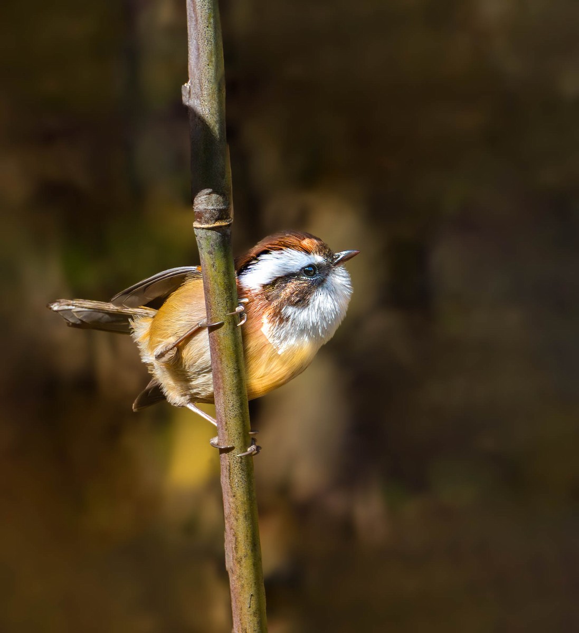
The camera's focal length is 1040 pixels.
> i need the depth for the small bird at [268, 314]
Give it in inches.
13.0 in
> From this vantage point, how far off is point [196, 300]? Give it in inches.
14.4 in
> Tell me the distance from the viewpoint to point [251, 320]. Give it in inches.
13.1 in
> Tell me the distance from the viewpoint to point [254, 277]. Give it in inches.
13.2 in
